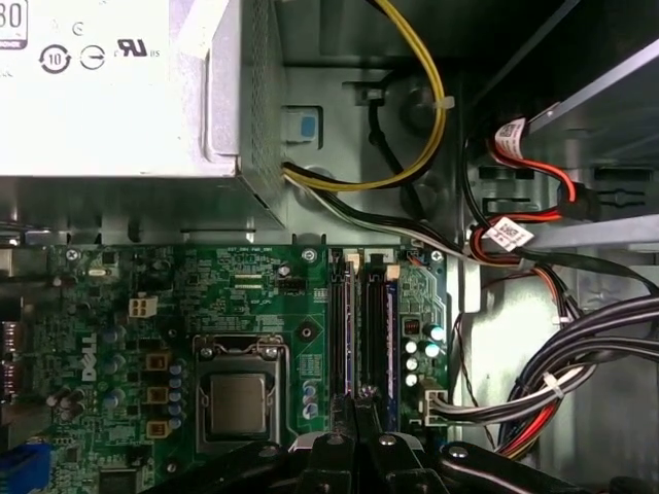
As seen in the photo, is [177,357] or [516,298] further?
[516,298]

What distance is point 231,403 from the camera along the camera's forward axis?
8.76 inches

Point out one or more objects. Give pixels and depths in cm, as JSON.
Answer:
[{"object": "metal power supply", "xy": [124, 93], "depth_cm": 9.0}, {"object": "processor socket", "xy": [240, 402], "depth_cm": 22.3}]

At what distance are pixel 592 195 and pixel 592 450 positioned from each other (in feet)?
0.60

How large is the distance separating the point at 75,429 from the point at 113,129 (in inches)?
8.16

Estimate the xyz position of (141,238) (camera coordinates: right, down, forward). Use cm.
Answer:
(-10.8, -0.8, 23.6)

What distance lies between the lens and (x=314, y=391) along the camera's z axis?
0.23 meters

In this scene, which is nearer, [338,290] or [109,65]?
[109,65]

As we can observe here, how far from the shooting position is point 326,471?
8.7cm

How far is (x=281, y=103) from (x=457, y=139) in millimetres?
109

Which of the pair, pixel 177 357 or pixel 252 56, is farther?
pixel 177 357

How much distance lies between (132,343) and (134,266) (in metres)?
0.04

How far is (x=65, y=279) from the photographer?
0.744 feet

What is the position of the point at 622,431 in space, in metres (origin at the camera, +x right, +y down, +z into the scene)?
(0.186, 0.113, 0.255)

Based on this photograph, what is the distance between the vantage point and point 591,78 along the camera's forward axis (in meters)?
0.14

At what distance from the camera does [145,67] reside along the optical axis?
9.0cm

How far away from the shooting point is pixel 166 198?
121 millimetres

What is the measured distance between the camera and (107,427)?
22.6 centimetres
